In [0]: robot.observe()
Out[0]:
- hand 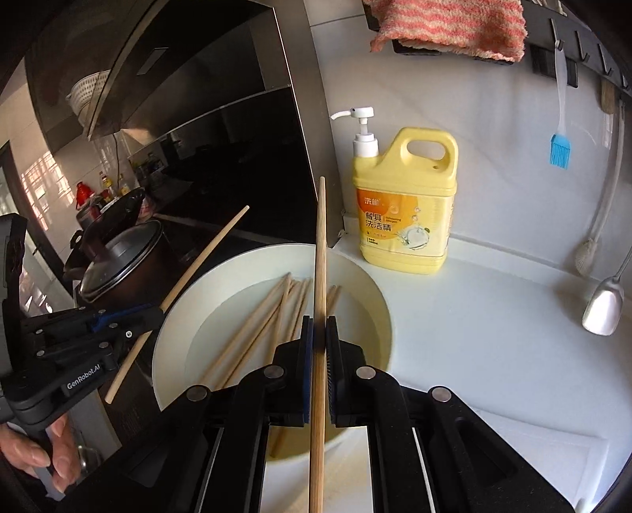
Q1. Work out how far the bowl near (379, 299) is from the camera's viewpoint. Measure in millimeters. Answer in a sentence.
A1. The depth is 260 millimeters.

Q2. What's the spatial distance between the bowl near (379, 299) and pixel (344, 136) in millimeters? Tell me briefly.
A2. Roughly 267 millimeters.

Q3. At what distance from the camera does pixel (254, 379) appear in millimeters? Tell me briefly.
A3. Estimated at 73 millimeters.

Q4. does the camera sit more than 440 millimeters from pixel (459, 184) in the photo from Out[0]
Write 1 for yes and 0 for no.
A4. 0

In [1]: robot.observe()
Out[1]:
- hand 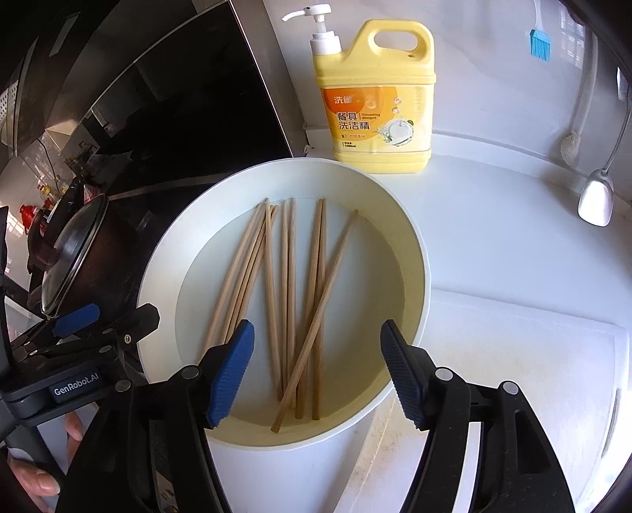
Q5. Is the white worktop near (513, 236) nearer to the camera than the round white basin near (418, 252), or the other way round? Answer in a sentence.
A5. The round white basin is nearer.

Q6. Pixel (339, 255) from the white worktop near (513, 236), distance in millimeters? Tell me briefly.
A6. Looks like 227 millimeters.

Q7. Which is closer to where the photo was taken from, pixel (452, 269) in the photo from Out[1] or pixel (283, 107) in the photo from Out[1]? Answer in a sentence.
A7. Pretty sure it's pixel (452, 269) in the photo from Out[1].

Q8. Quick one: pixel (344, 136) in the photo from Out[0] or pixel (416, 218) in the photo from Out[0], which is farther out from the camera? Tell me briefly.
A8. Looks like pixel (344, 136) in the photo from Out[0].

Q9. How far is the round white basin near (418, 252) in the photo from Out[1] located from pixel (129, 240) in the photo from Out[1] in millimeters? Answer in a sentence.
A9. It's about 337 millimeters.

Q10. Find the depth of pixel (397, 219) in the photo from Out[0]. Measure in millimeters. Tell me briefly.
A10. Approximately 304 millimeters.

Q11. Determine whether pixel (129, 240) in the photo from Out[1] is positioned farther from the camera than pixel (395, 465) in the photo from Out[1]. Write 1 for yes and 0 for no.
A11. 1

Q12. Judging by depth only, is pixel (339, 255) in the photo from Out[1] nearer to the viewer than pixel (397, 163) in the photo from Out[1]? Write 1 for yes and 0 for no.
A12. 1

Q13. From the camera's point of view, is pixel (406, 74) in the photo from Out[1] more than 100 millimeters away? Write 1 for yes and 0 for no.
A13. 1

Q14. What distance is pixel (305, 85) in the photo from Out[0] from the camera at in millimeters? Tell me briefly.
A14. Approximately 271 millimeters.

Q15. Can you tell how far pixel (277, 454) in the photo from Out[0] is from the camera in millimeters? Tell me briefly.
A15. Depth: 187 millimeters.

